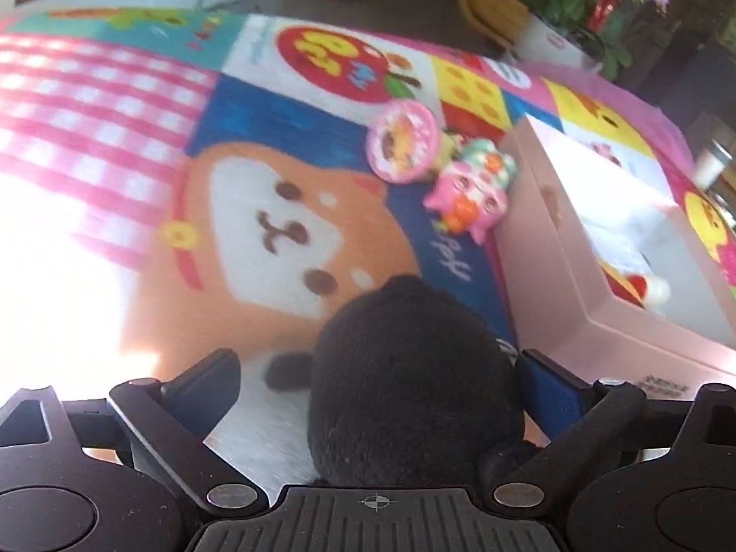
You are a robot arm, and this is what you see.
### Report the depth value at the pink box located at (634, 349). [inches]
around 8.9 in

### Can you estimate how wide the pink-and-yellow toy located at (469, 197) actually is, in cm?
around 4.9 cm

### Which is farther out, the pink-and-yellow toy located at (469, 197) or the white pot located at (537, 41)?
the white pot

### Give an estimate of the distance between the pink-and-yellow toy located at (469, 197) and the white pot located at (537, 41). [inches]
around 43.7 in

